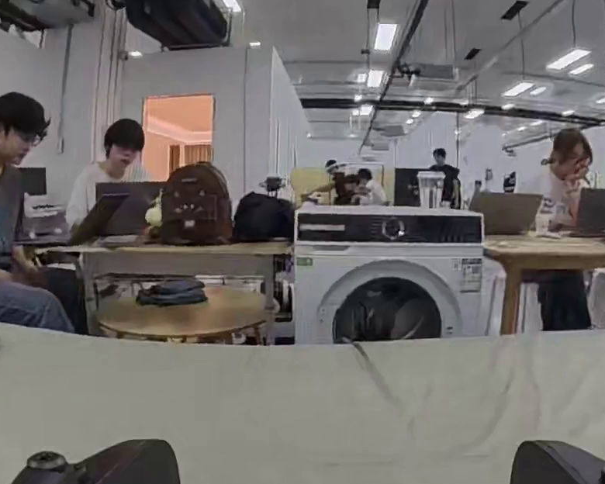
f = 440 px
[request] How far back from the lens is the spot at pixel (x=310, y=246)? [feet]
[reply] 4.1 feet
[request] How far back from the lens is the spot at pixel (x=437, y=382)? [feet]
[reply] 2.2 feet
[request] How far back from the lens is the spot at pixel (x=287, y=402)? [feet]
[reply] 2.1 feet
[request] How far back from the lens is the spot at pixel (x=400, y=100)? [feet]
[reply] 25.2 feet
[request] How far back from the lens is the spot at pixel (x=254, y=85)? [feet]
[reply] 19.8 feet
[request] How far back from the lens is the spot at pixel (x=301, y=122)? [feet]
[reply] 25.7 feet
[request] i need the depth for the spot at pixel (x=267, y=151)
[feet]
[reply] 20.1 feet
